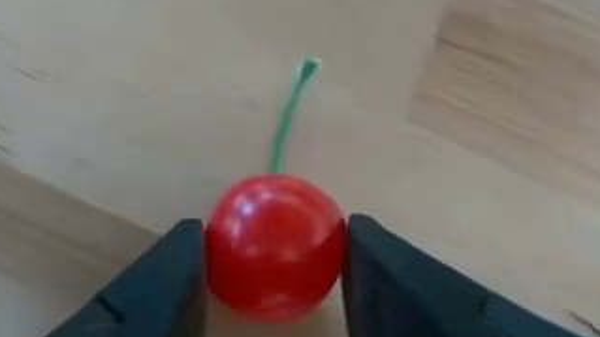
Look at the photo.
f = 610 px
Give me the depth of the stemmed red cherry seen at (275, 243). [mm]
Answer: 100 millimetres
What's the distance from my viewpoint to the point at (93, 96) (mm)?
Answer: 119 millimetres
Where along the depth axis is the point at (529, 136), counting from the camera (mm)?
Answer: 139 millimetres
How do the point at (501, 253) and the point at (324, 217) compare, which is closer to the camera?
Answer: the point at (324, 217)
The point at (410, 270) and the point at (221, 174): which one is nearer to the camera?
Answer: the point at (410, 270)
Tell me how far into the scene the point at (232, 298) sits, measured from the camera. [mm]
Answer: 104 millimetres
what's the real distance the point at (529, 136) to the stemmed red cherry seen at (275, 243)
[mm]
Answer: 69 millimetres
